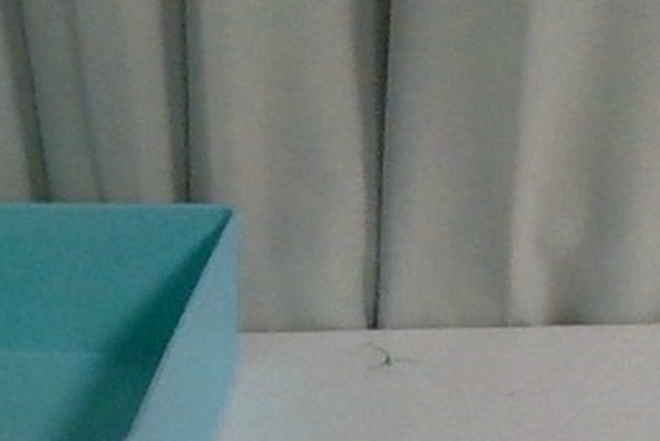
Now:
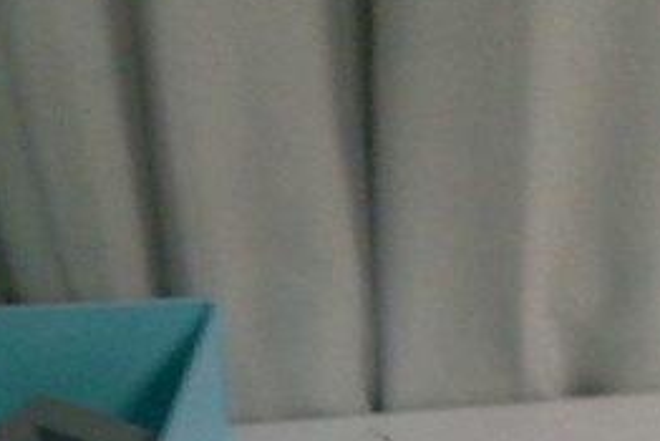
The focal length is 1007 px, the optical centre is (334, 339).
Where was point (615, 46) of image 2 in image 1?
out of view
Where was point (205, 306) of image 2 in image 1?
[225, 212]
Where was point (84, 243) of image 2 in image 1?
[119, 148]
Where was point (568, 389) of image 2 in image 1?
[549, 316]
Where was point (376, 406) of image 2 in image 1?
[372, 323]
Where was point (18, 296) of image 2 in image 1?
[54, 197]
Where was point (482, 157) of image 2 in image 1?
[485, 90]
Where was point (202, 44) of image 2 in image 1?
out of view
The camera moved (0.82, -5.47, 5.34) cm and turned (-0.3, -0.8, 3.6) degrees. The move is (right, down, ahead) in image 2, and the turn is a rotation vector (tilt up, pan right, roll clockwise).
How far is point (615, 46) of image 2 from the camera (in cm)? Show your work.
Same point in image 1: out of view, so can't triangulate
Depth: about 48.1 cm
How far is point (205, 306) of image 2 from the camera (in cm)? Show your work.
Same point in image 1: (225, 212)
Lens distortion: small
Corrected for the turn = (225, 212) rotated by (0.3, 0.8, -3.6) degrees = (231, 213)
Shift in y = 213 - 306 = -93 px
Pixels from centre = 213 - 339 = -126 px
Depth = (focal length * move down - pixels from centre * move ahead) / shift = (1007 * (-5.47) - (-126) * 5.34) / (-93) = (-5508.29 - (-672.84)) / (-93) = -4835.45 / (-93) = 52.0 cm
